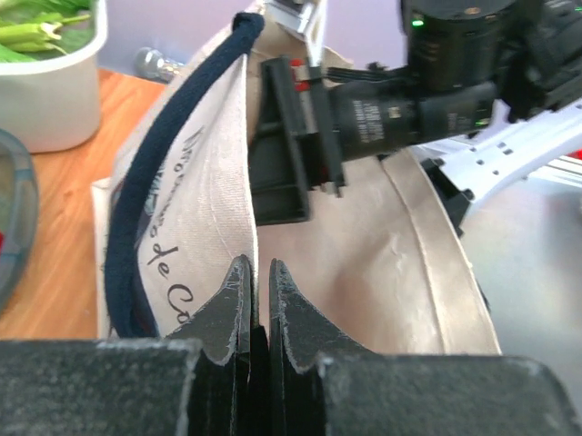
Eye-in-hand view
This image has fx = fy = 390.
* **the tote located at (x=193, y=228) observed depth:** 0.165 m
* **the surface at (x=333, y=145) z distance from camera:** 0.262 m
* **the surface at (x=421, y=216) depth estimate:** 0.399 m
* **Euclidean distance the tote located at (x=193, y=228) to the surface at (x=495, y=61):** 0.200 m
* **the surface at (x=100, y=331) observed depth:** 0.380 m
* **camera depth of the surface at (x=538, y=189):** 0.701 m
